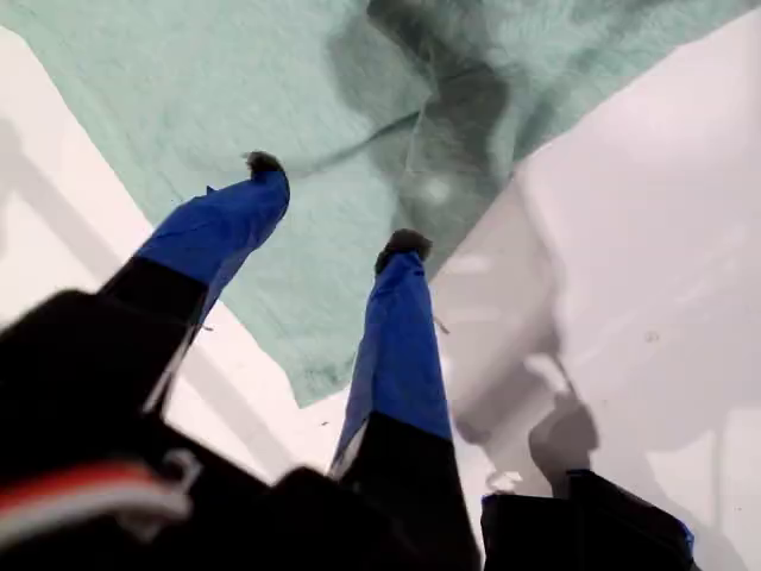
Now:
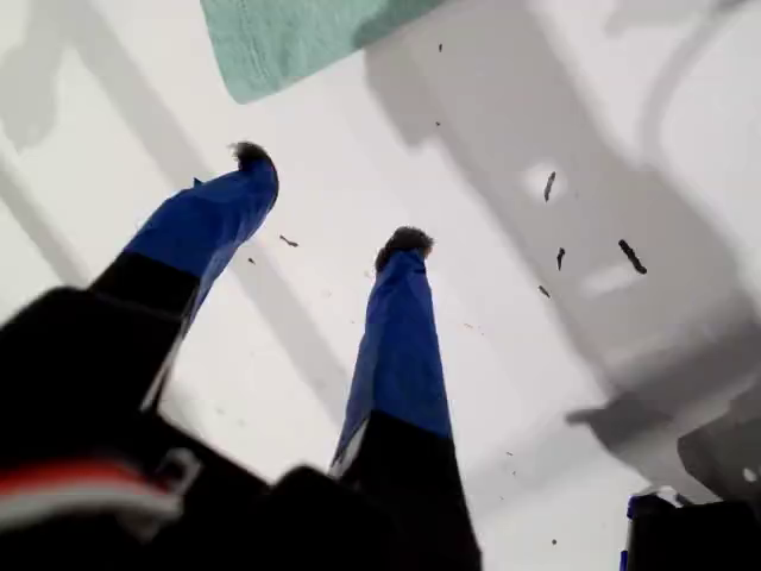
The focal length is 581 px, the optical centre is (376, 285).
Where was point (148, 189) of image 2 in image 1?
[71, 282]
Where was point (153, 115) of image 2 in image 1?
[70, 226]
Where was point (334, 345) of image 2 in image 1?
[237, 390]
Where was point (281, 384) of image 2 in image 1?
[200, 428]
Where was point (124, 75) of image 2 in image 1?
[43, 198]
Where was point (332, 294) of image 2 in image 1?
[229, 349]
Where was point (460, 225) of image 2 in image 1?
[312, 289]
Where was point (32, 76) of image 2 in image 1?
out of view
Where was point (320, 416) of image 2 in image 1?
[235, 451]
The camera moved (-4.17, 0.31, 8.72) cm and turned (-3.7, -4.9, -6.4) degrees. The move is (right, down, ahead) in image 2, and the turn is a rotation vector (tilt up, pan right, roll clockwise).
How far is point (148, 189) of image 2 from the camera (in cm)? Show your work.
Match in image 1: (71, 282)
Lens distortion: small
Without the rotation = (71, 282) rotated by (3.7, 4.9, 6.4) degrees = (135, 215)
Shift in y = 215 - 189 = 26 px
Pixels from centre = 215 - 285 = -70 px
Depth = (focal length * move down - pixels from centre * move ahead) / shift = (581 * 0.31 - (-70) * 8.72) / 26 = (180.11 - (-610.4)) / 26 = 790.51 / 26 = 30.4 cm
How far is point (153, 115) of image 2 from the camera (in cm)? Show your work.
Match in image 1: (70, 226)
Lens distortion: small
Without the rotation = (70, 226) rotated by (3.7, 4.9, 6.4) degrees = (138, 161)
Shift in y = 161 - 115 = 46 px
Pixels from centre = 161 - 285 = -124 px
Depth = (focal length * move down - pixels from centre * move ahead) / shift = (581 * 0.31 - (-124) * 8.72) / 46 = (180.11 - (-1081.28)) / 46 = 1261.39 / 46 = 27.4 cm
